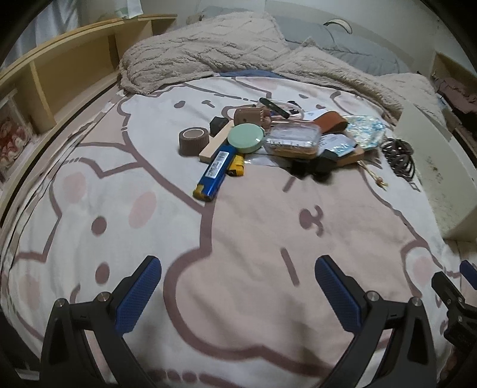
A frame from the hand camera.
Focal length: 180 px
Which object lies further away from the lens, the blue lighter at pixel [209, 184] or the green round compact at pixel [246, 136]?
the green round compact
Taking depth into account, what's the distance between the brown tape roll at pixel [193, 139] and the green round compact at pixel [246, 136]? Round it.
7 cm
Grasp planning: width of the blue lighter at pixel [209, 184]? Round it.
2 cm
